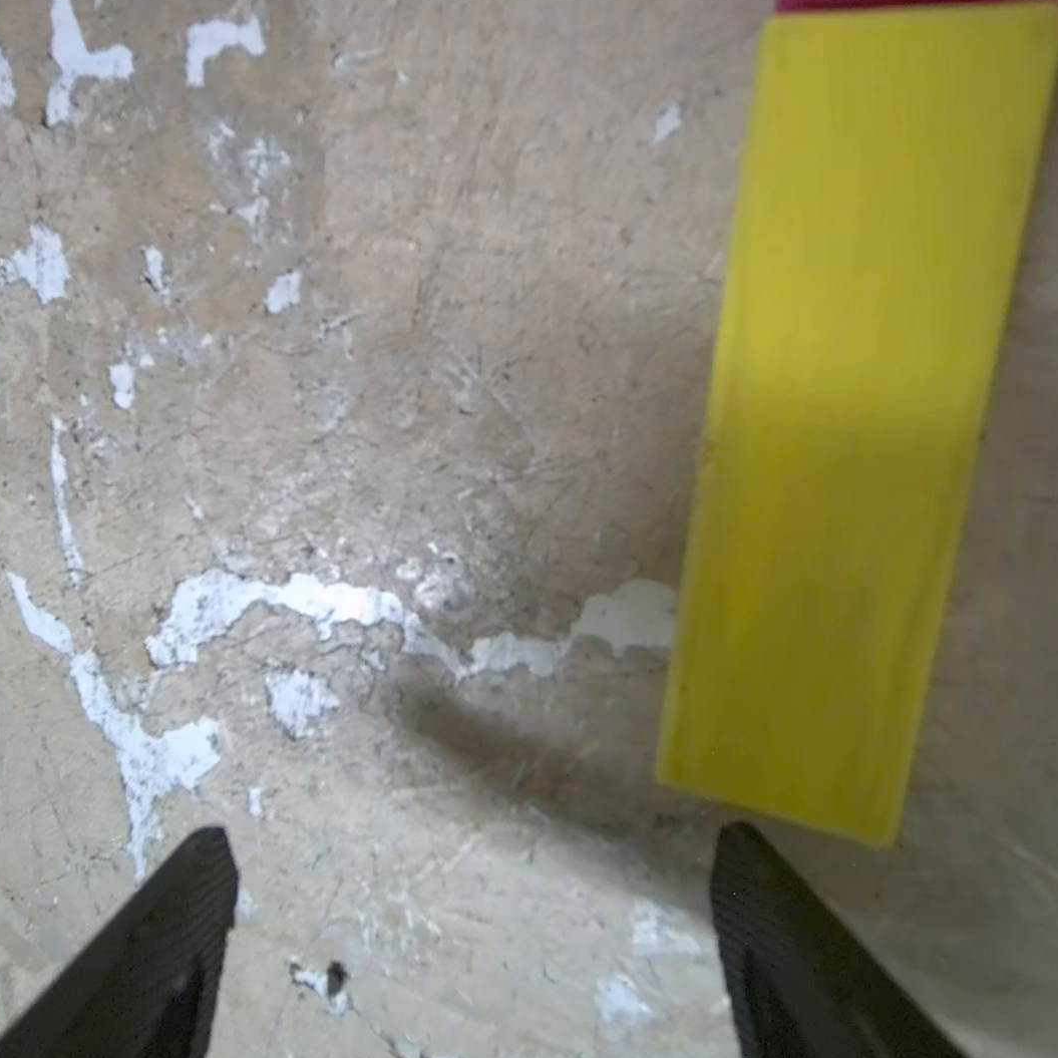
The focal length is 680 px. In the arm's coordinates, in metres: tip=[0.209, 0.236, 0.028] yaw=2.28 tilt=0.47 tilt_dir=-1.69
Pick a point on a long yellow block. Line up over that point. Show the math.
Long yellow block: pixel (850, 401)
Going straight down, the gripper lands at: (510, 783)
Gap right in the picture ≈ 0.044 m
Gap up in the picture ≈ 0.061 m
Picture right, in the arm's axes = (cos(yaw), sin(yaw)) = (cos(2.28), sin(2.28)) = (-0.651, 0.759)
Picture up, in the arm's axes = (-sin(yaw), cos(yaw)) = (-0.759, -0.651)
Move = gap right × picture right + gap up × picture up = 0.044 × (-0.651, 0.759) + 0.061 × (-0.759, -0.651) = (-0.075, -0.006) m
Goal = tip + move = (0.209, 0.236) + (-0.075, -0.006) = (0.134, 0.230) m
Length of the move = √((-0.075)² + (-0.006)²) = 0.075 m
Already lined up (within 0.02 m)? 0.075 ≥ 0.02, so no
